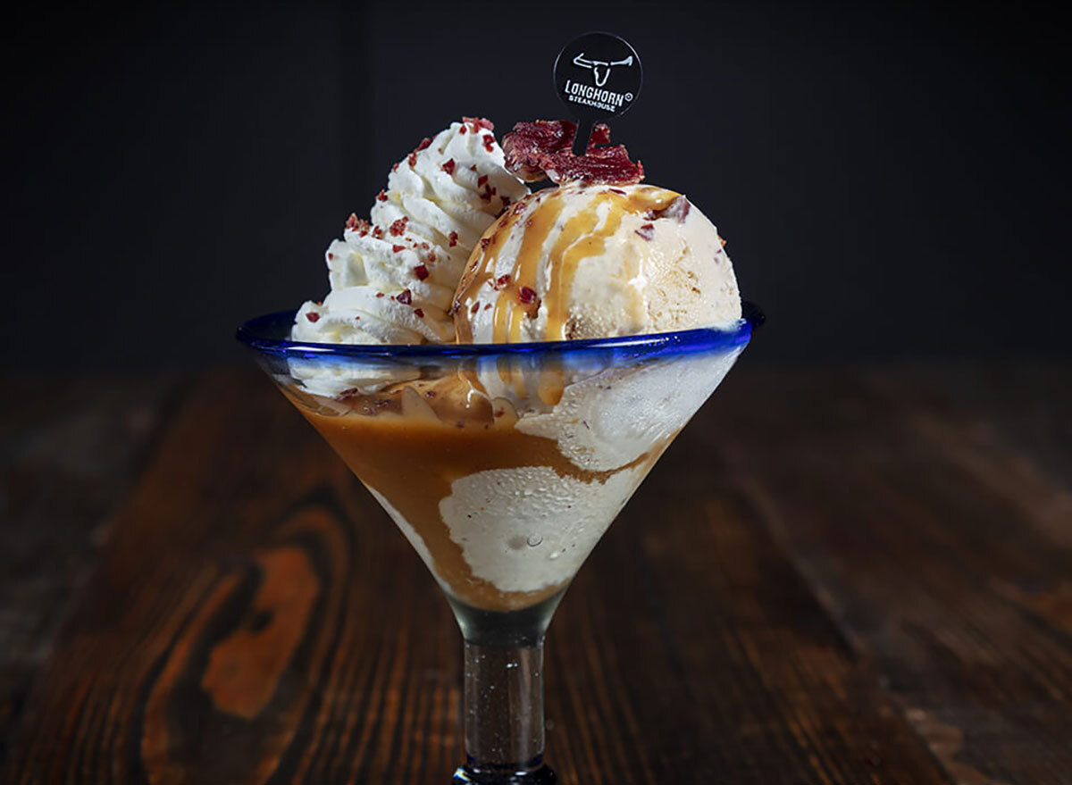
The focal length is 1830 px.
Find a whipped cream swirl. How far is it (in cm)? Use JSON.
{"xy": [411, 245], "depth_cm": 44.8}
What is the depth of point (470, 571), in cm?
44.7
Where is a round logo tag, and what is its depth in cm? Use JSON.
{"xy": [596, 79], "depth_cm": 45.3}
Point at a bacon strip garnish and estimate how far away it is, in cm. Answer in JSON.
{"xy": [561, 160], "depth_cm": 44.8}
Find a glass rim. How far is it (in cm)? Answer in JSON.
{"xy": [359, 352], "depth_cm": 39.5}
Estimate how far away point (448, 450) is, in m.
0.417
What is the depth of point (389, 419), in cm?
41.7
